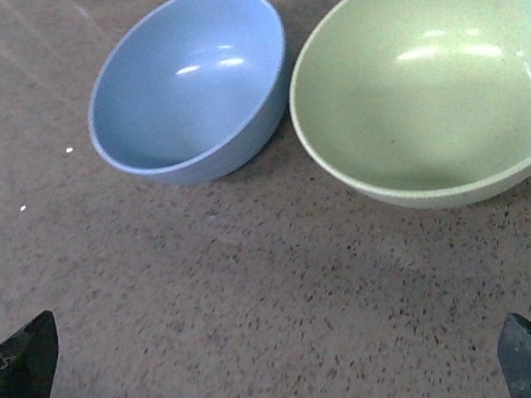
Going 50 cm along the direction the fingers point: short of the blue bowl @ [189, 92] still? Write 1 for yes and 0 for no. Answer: 0
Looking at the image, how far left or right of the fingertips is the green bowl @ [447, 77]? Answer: right 11.1 cm
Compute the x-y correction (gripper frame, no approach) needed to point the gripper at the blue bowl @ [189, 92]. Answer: left 3.1 cm, then down 4.8 cm
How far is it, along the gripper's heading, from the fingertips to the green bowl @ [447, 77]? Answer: 20.5 cm
